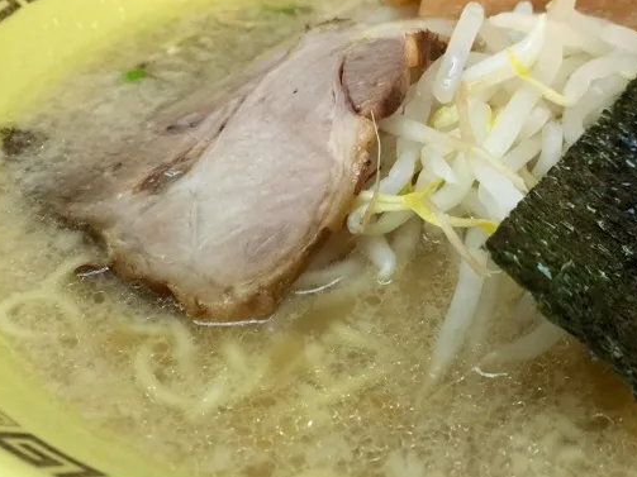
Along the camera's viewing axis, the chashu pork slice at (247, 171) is 267 millimetres out.
